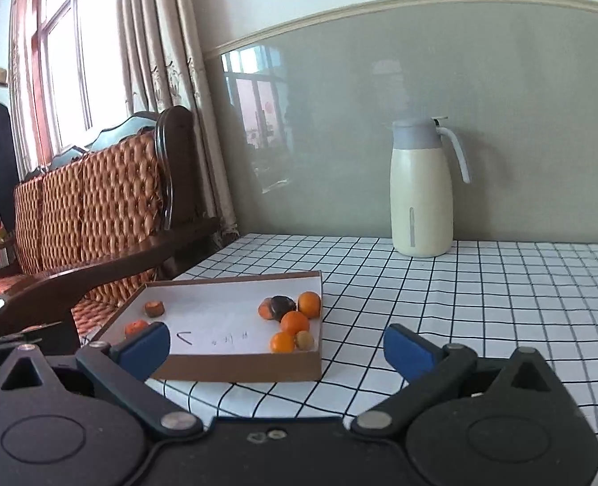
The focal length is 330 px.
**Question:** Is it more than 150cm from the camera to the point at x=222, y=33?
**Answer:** nope

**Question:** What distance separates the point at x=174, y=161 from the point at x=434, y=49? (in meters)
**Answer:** 0.704m

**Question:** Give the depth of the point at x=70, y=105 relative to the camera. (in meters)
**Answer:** 1.404m

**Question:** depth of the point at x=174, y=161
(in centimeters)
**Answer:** 82.9cm

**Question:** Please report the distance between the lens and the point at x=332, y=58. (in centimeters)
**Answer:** 70.5cm

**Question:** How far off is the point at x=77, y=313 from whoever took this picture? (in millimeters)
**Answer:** 891mm

